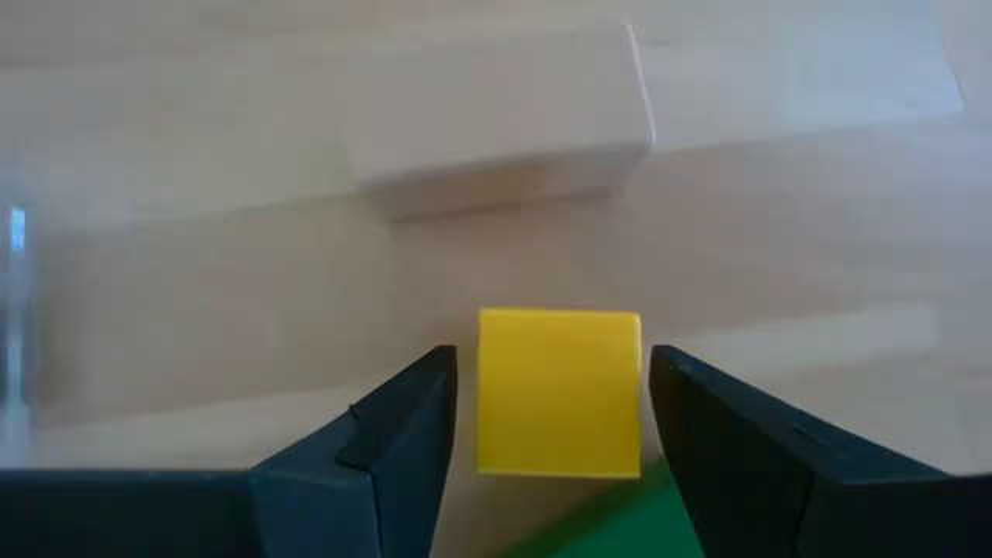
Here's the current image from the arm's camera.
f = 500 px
Determine if the pale tan block located at (496, 132) is positioned left of the end effector. Return a boolean.
True
Forward distance along the approach axis, fingertips to the pale tan block located at (496, 132) (mm)? Roughly is fine. Number only.
9
What distance is the yellow block located at (558, 391) from the camera at (mm)? Roughly is fine. Number only.
94
In the robot's wrist image, does the tool tip move up or down to aim at the pale tan block located at (496, 132)?
up
